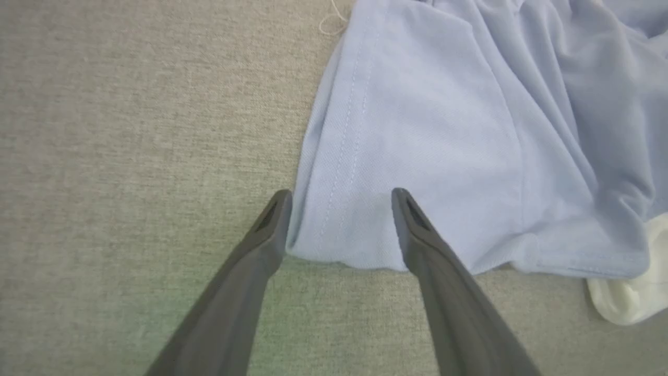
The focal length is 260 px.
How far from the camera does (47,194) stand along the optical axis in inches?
3.77

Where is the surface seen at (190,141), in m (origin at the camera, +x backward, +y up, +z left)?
(-0.112, 0.017, 0.063)

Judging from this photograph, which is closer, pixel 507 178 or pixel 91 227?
pixel 91 227

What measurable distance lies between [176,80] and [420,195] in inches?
5.05

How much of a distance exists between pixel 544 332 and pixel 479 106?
12.9cm

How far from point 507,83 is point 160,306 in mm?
211

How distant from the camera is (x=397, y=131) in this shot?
0.13 m

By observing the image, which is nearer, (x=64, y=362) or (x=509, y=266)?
(x=64, y=362)

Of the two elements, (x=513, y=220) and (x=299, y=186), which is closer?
(x=299, y=186)

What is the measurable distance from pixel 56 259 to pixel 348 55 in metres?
0.15

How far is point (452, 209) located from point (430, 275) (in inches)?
2.76

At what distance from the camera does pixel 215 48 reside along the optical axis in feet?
0.41

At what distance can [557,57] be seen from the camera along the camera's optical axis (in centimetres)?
16.6

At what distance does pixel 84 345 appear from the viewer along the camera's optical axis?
0.09m

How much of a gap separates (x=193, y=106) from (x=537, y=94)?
196mm

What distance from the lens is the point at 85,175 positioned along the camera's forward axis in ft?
0.33

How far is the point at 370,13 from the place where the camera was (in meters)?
0.13

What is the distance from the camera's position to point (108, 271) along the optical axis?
0.10m

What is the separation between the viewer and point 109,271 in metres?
0.10

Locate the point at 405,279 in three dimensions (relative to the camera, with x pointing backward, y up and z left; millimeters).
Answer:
(-122, -48, -35)

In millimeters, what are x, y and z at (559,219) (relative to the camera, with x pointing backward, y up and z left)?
(-144, -24, -133)
